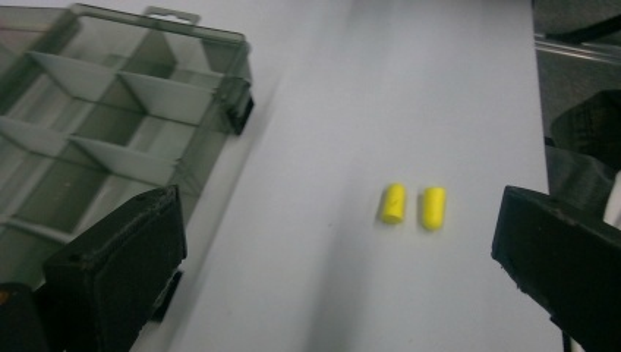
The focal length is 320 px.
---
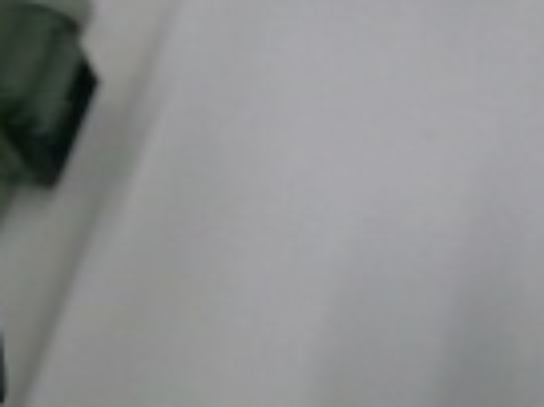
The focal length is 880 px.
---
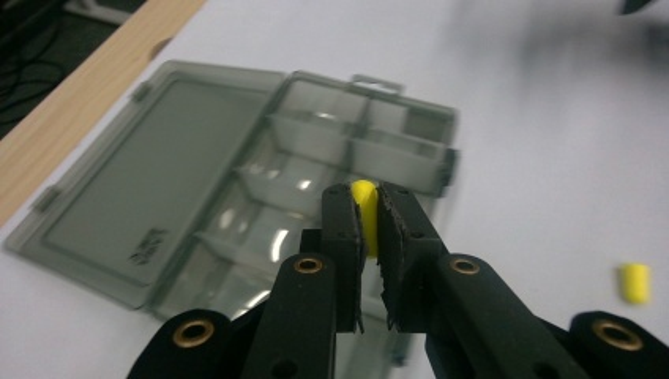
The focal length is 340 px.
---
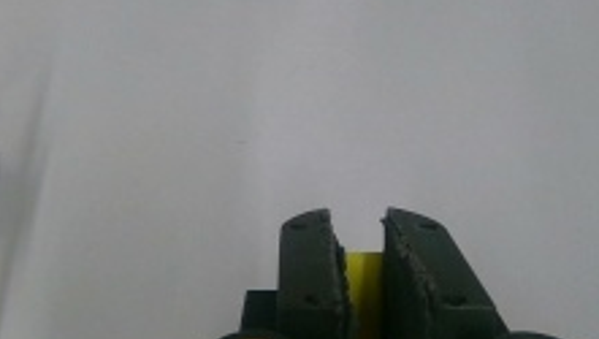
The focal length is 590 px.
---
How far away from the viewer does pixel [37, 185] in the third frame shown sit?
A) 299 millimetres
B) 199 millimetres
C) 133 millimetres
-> A
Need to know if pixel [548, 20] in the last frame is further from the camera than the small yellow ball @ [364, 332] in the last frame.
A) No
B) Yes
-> B
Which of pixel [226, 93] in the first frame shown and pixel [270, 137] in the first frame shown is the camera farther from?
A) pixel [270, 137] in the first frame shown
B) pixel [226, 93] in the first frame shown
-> A
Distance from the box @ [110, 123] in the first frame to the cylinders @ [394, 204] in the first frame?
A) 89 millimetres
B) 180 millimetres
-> B
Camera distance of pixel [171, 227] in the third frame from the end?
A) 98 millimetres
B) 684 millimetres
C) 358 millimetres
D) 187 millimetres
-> D
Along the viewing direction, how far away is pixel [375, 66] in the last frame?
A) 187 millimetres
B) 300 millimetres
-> A
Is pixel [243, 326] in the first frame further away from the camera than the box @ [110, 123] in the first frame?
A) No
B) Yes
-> A
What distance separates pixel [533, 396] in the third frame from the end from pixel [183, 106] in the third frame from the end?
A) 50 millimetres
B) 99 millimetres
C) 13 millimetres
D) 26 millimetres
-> B
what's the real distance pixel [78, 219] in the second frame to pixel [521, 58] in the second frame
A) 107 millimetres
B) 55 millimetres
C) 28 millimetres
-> A
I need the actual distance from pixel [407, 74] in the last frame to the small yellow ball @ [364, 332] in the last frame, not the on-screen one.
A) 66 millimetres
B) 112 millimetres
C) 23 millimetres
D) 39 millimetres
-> B
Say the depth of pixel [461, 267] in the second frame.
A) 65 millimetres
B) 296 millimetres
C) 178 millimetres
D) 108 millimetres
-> C
